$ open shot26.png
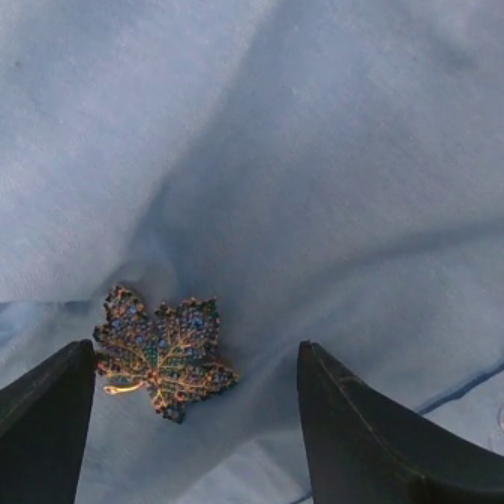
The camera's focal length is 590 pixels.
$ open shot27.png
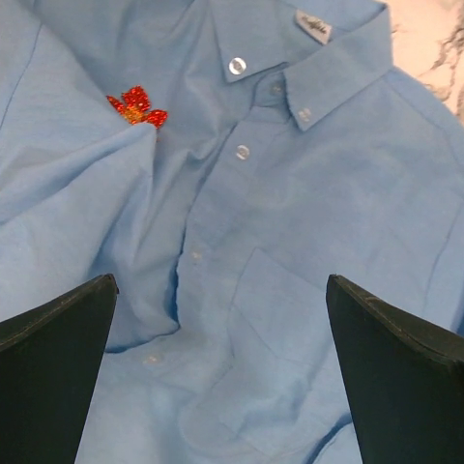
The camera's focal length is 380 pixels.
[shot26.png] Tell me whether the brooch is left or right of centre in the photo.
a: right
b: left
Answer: b
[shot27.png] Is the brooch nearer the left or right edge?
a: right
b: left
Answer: b
